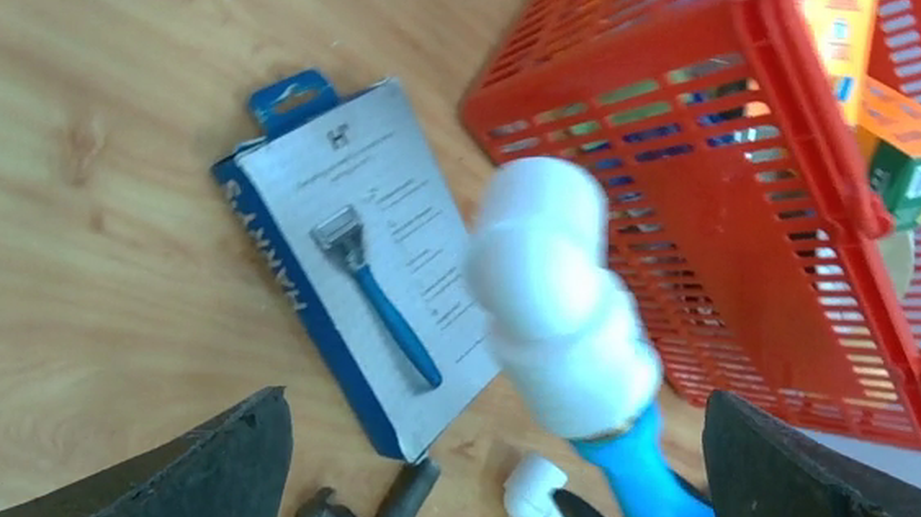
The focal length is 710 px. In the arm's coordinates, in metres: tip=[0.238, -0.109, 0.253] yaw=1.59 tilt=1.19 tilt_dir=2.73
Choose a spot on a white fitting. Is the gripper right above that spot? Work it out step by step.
White fitting: pixel (527, 501)
Going straight down, the gripper lands at: (106, 394)
Offset right in the image ≈ 0.254 m
Offset up in the image ≈ -0.067 m
Image right, in the arm's axes = (cos(yaw), sin(yaw)) = (cos(1.59), sin(1.59)) = (-0.019, 1.000)
Image up, in the arm's axes = (-sin(yaw), cos(yaw)) = (-1.000, -0.019)
Move = offset right * image right + offset up * image up = 0.254 * (-0.019, 1.000) + (-0.067) * (-1.000, -0.019) = (0.062, 0.255) m
New position = tip + move = (0.238, -0.109) + (0.062, 0.255) = (0.300, 0.146) m
Length of the move = sqrt(0.062^2 + 0.255^2) = 0.262 m
Lined up (within 0.02 m)? 0.262 >= 0.02, so no
